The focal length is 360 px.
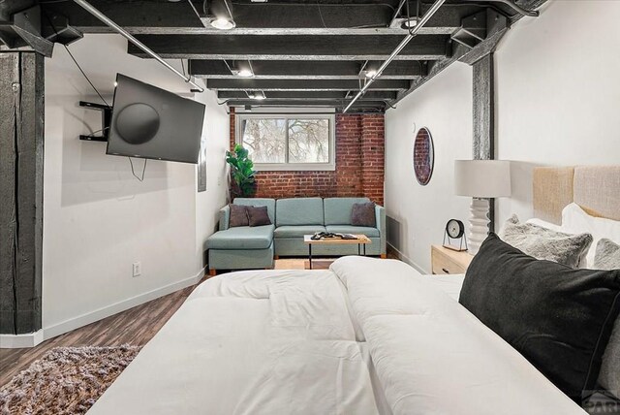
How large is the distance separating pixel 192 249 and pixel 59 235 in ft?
4.82

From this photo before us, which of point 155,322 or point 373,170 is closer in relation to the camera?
point 155,322

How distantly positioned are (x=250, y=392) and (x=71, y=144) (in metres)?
2.79

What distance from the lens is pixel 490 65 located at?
2.89 meters

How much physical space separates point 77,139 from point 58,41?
73 cm

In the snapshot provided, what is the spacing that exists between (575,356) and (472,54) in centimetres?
276

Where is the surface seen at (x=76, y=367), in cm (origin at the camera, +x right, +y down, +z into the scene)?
(-147, 101, 229)

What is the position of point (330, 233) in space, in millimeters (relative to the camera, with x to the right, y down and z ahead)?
(281, 347, 4895)

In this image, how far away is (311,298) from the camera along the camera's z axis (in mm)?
1610

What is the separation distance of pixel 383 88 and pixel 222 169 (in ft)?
8.98

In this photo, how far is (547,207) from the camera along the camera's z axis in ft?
7.06

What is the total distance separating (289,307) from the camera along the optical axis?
1.51 m

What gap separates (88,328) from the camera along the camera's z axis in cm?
296

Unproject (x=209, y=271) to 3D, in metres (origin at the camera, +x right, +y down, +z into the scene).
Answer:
(-1.30, 0.83, 4.69)

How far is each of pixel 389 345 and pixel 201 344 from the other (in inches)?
24.0

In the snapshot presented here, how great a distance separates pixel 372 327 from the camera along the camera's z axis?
1.19 m

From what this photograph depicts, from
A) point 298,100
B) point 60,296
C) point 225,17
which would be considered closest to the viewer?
point 225,17

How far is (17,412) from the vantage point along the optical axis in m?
1.85

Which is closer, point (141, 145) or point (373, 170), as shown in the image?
point (141, 145)

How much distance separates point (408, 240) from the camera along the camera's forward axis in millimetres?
5137

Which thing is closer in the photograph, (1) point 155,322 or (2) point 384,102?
(1) point 155,322

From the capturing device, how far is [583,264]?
1380mm

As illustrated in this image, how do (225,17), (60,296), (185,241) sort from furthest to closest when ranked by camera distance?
1. (185,241)
2. (60,296)
3. (225,17)
